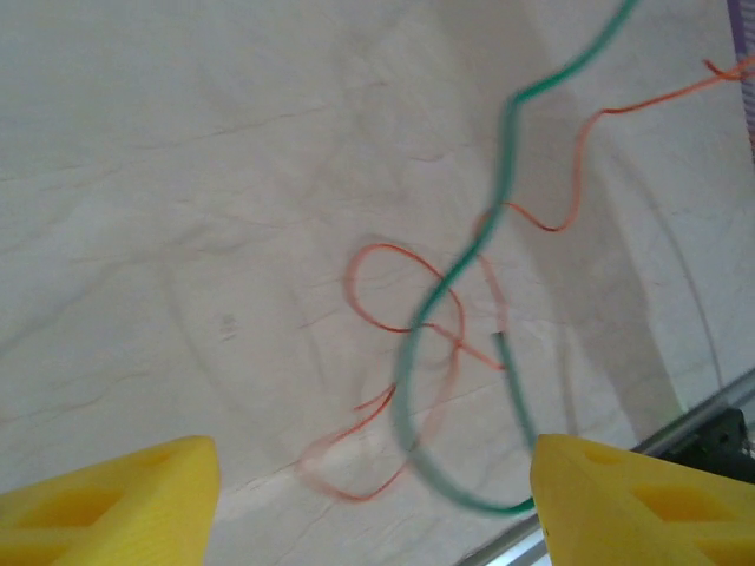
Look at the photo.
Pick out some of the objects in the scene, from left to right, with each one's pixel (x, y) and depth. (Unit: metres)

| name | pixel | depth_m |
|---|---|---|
| green cord | [427, 469] | 0.258 |
| green cord | [530, 434] | 0.301 |

